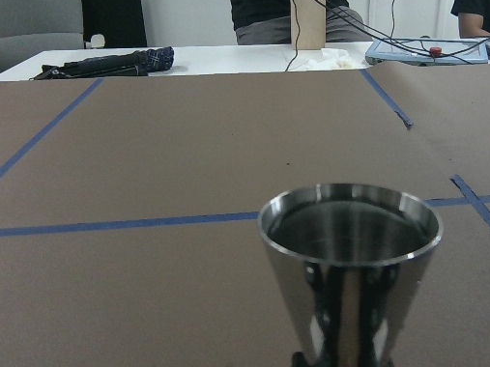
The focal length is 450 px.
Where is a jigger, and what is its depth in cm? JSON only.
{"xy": [358, 269], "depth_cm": 13.7}
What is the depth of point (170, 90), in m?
0.627
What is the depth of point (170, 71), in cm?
110.2
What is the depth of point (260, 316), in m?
0.251
